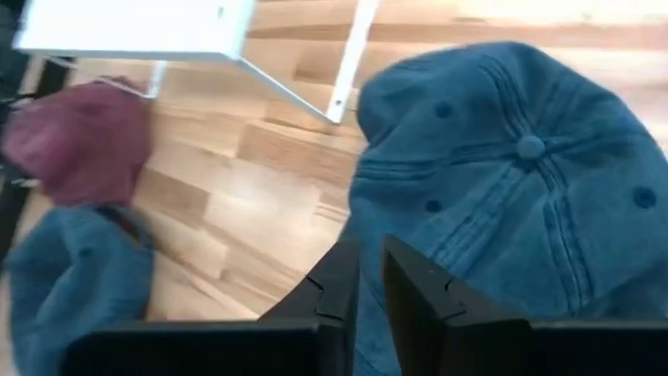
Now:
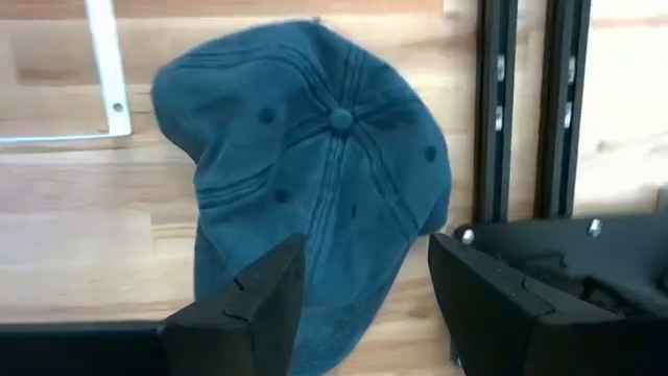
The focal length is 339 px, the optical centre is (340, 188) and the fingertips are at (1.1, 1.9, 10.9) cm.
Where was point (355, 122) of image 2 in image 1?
[546, 153]
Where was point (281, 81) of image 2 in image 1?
[470, 84]
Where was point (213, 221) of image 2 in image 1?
[358, 192]
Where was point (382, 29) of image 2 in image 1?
[621, 67]
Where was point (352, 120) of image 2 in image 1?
[542, 150]
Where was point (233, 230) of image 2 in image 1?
[371, 209]
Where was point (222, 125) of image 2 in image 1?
[402, 113]
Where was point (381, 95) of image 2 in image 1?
[590, 125]
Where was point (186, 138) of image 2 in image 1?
[369, 119]
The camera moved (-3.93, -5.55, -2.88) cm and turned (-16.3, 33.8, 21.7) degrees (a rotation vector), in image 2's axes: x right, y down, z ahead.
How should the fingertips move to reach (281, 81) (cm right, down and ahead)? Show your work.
In image 1: (470, 84)
Lens distortion: small
Without the rotation = (470, 84) rotated by (16.3, -33.8, -21.7) degrees = (194, -41)
Parallax in y = -41 − 81 = -122 px
Pixels from centre = -41 − 188 = -229 px
Depth = (focal length × move down − pixels from centre × move ahead) / parallax = (339 × (-5.55) − (-229) × (-2.88)) / (-122) = (-1881.45 − 659.52) / (-122) = -2540.97 / (-122) = 20.8 cm
Right of the camera = (x − centre x) × depth / focal length = (281 − 340) × 20.8 / 339 = -3.6 cm
Down from the camera = (y − centre y) × depth / focal length = (81 − 188) × 20.8 / 339 = -6.6 cm
Offset = (right, down, depth) − fingertips = (-3.6, -6.6, 20.8) − (1.1, 1.9, 10.9) = (-4.7, -8.5, 9.9) cm
Between the fingers? no
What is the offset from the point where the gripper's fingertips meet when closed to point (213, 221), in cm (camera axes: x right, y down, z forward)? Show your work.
In image 1: (358, 192)
Lens distortion: small
Without the rotation = (358, 192) rotated by (16.3, -33.8, -21.7) degrees = (117, 121)
Parallax in y = 121 − 221 = -100 px
Pixels from centre = 121 − 188 = -67 px
Depth = (focal length × move down − pixels from centre × move ahead) / parallax = (339 × (-5.55) − (-67) × (-2.88)) / (-100) = (-1881.45 − 192.96) / (-100) = -2074.41 / (-100) = 20.7 cm
Right of the camera = (x − centre x) × depth / focal length = (213 − 340) × 20.7 / 339 = -7.8 cm
Down from the camera = (y − centre y) × depth / focal length = (221 − 188) × 20.7 / 339 = 2.0 cm
Offset = (right, down, depth) − fingertips = (-7.8, 2.0, 20.7) − (1.1, 1.9, 10.9) = (-8.9, 0.1, 9.8) cm
Between the fingers? no
